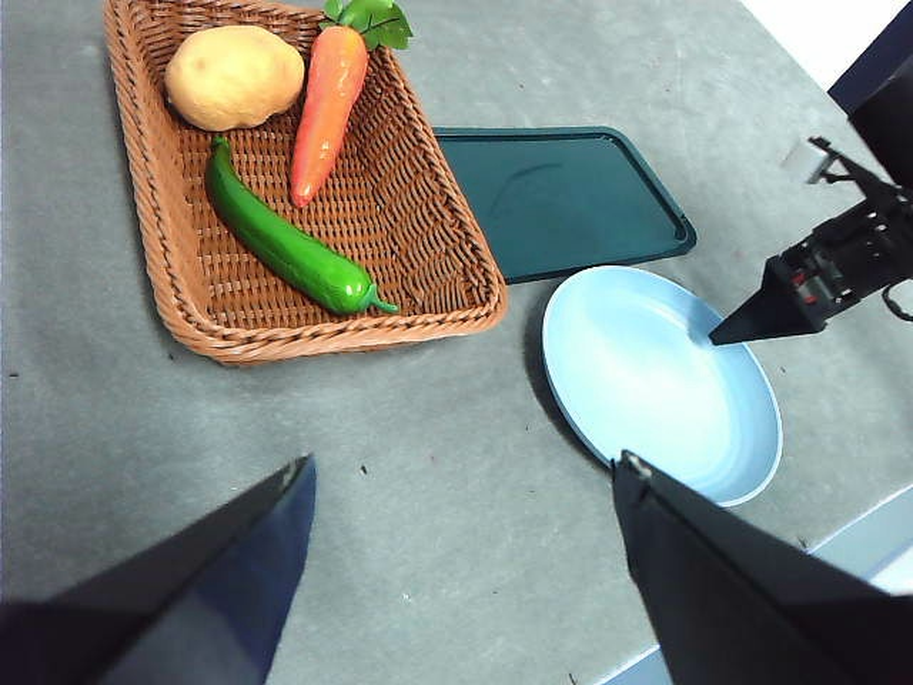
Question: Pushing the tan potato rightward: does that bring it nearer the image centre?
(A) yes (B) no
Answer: A

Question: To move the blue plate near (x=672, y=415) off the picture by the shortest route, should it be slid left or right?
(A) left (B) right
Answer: B

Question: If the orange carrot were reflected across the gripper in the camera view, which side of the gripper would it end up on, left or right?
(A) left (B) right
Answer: B

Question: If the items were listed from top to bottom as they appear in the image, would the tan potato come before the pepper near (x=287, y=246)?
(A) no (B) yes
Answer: B

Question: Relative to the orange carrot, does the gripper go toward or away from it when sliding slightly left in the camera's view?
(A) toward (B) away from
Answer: A

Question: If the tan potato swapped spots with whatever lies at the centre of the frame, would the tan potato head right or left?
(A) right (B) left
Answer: A

